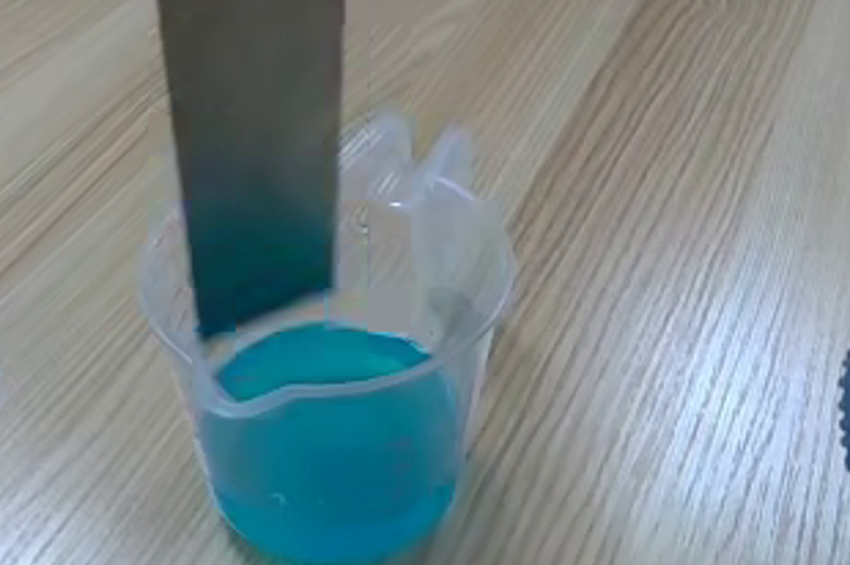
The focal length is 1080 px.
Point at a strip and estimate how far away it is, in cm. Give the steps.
Location: (248, 67)
Endpoints: (165, 71), (342, 47)
Size in pixels = √((342 − 165)² + (71 − 47)²) = 179 px
True size ≈ 3.7 cm
Distance = focal length × true size / size in pixels = 1080 × 3.7 / 179 = 22.3 cm
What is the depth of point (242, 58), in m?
0.223
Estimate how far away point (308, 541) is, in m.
0.292
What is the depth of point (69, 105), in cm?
49.8
